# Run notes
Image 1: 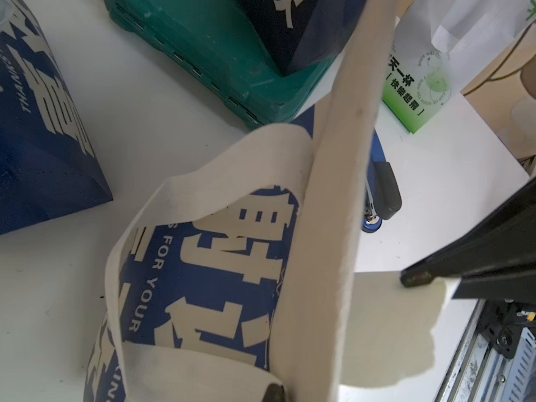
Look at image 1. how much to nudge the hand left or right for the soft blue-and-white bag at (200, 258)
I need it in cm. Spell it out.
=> six centimetres left
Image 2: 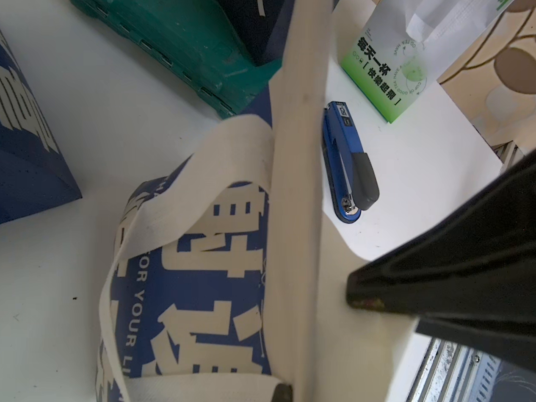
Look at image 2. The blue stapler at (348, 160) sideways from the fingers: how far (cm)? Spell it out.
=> six centimetres right
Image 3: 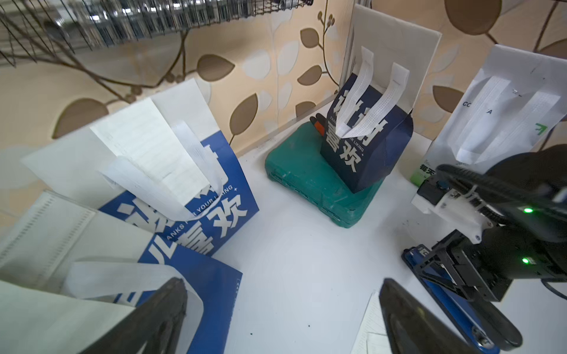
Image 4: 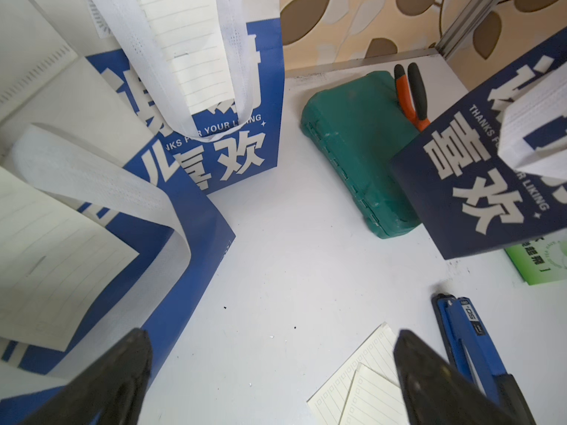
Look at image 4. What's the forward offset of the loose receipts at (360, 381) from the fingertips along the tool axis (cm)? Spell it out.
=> twelve centimetres
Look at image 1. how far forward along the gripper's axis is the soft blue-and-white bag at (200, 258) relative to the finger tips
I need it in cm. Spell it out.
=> nine centimetres
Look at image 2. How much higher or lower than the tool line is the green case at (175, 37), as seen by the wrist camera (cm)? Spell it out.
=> thirteen centimetres up
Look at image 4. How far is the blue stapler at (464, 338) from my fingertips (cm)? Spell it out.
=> thirty-five centimetres
